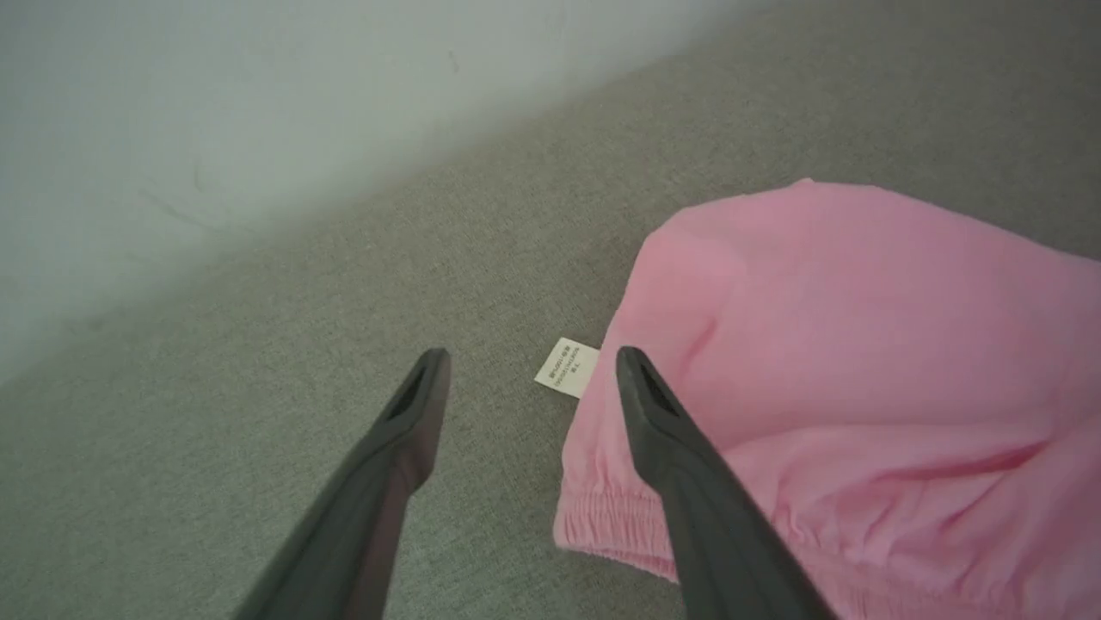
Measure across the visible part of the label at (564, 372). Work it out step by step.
Real span ~ 2.7 cm
Opposite edges: (557, 391), (576, 342)
Apparent span = sqrt((576 - 557)**2 + (391 - 342)**2) = 53 px
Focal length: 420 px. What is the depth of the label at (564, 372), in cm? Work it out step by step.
Depth = focal length * real span / apparent span = 420 * 2.7 / 53 = 21.4 cm
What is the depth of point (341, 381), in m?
0.23
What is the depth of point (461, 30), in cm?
33.8
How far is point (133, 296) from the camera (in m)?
0.38
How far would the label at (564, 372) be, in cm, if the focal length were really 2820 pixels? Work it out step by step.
Depth = focal length * real span / apparent span = 2820 * 2.7 / 53 = 143.7 cm
